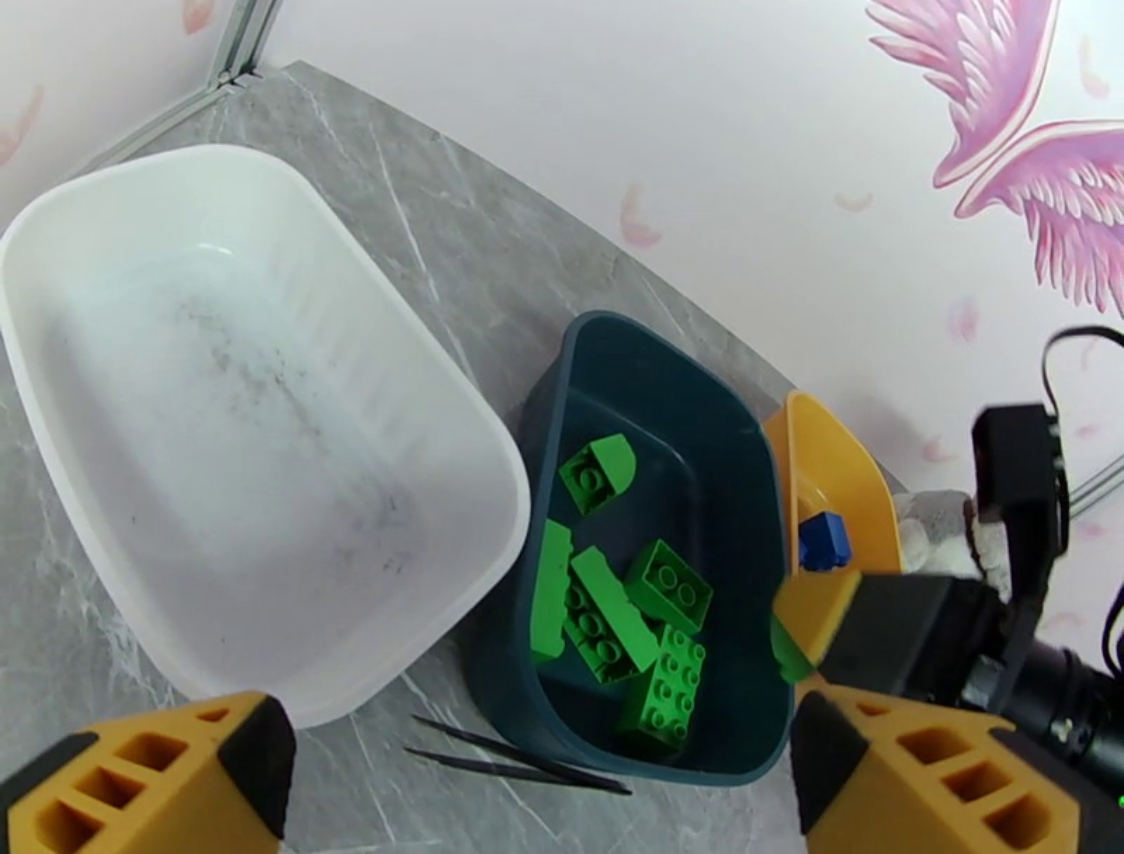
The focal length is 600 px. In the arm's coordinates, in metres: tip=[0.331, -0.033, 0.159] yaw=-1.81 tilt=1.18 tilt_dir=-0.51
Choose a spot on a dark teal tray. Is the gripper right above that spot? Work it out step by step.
Dark teal tray: pixel (700, 493)
Where the gripper would land: (338, 758)
Offset right in the image ≈ 0.213 m
Offset up in the image ≈ 0.185 m
Image right, in the arm's axes = (cos(yaw), sin(yaw)) = (cos(-1.81), sin(-1.81)) = (-0.237, -0.972)
Image up, in the arm's axes = (-sin(yaw), cos(yaw)) = (0.972, -0.237)
Move = offset right × image right + offset up × image up = 0.213 × (-0.237, -0.972) + 0.185 × (0.972, -0.237) = (0.129, -0.251) m
Target = tip + move = (0.331, -0.033) + (0.129, -0.251) = (0.460, -0.284) m
Length of the move = √(0.129² + (-0.251)²) = 0.282 m
Lined up (within 0.02 m)? 0.282 ≥ 0.02, so no
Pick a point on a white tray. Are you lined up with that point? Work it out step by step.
White tray: pixel (290, 488)
Where the gripper would land: (338, 758)
Offset right in the image ≈ -0.038 m
Offset up in the image ≈ 0.111 m
Image right, in the arm's axes = (cos(yaw), sin(yaw)) = (cos(-1.81), sin(-1.81)) = (-0.237, -0.972)
Image up, in the arm's axes = (-sin(yaw), cos(yaw)) = (0.972, -0.237)
Move = offset right × image right + offset up × image up = -0.038 × (-0.237, -0.972) + 0.111 × (0.972, -0.237) = (0.117, 0.011) m
Target = tip + move = (0.331, -0.033) + (0.117, 0.011) = (0.448, -0.022) m
Length of the move = √(0.117² + 0.011²) = 0.118 m
Lined up (within 0.02 m)? 0.118 ≥ 0.02, so no
